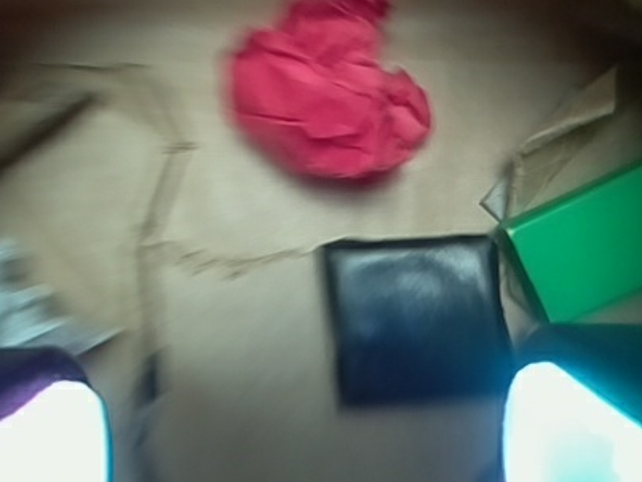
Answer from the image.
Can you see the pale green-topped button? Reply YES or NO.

NO.

